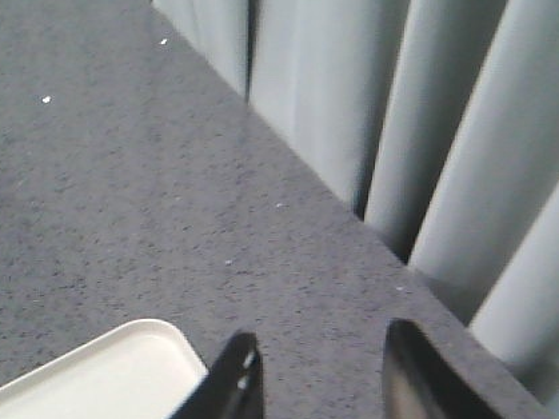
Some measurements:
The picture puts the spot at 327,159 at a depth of 645mm.
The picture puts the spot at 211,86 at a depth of 757mm.
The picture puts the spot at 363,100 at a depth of 579mm.
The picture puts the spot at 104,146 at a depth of 681mm.
